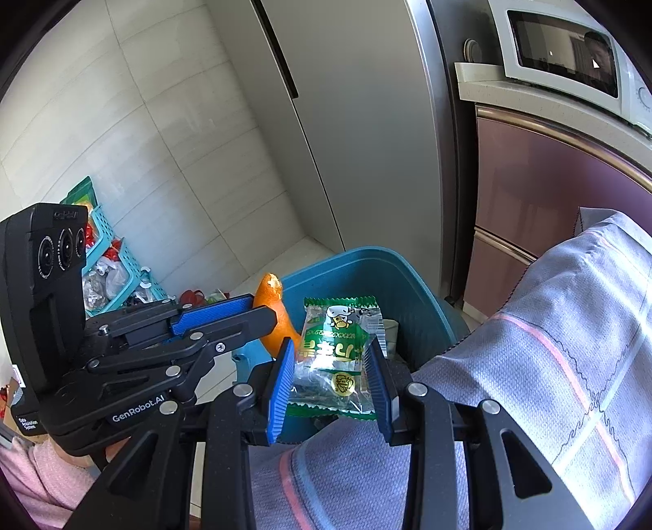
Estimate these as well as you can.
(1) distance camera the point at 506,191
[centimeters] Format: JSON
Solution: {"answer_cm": 42.4}
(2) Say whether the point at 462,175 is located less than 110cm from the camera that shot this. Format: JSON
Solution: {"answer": true}
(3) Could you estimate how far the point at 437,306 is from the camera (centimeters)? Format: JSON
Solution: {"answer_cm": 20.1}
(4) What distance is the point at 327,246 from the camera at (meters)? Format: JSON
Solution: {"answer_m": 1.319}
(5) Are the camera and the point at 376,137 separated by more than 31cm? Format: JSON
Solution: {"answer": true}
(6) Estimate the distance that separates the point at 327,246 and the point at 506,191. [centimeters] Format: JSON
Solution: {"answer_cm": 98.0}
